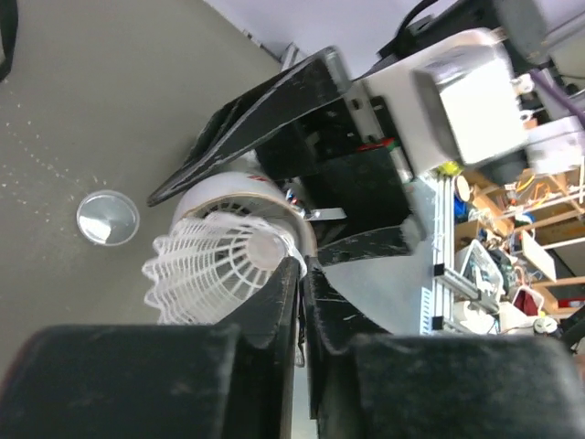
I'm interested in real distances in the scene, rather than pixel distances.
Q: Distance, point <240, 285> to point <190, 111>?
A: 43.8 centimetres
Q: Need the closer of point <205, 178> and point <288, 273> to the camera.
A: Point <288, 273>
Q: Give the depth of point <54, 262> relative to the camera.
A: 37.0 centimetres
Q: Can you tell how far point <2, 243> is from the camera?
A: 34.7 centimetres
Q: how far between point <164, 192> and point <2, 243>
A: 27.4 centimetres
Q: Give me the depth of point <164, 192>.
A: 18.7 centimetres
